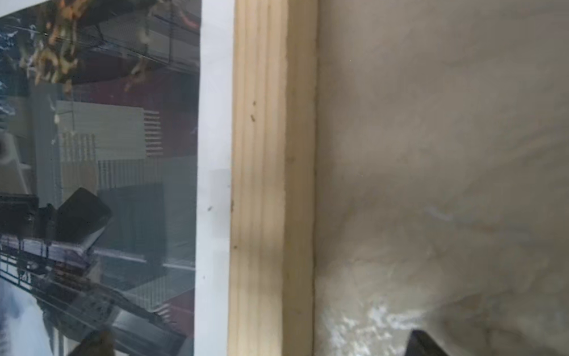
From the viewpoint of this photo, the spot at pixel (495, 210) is 4.0 in away.
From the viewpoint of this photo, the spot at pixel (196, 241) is 5.6 in away.
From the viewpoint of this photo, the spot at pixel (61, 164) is 7.3 in away.
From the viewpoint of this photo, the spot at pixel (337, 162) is 4.9 in away.
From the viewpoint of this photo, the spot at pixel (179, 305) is 5.9 in away.
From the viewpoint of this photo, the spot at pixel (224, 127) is 5.3 in away.
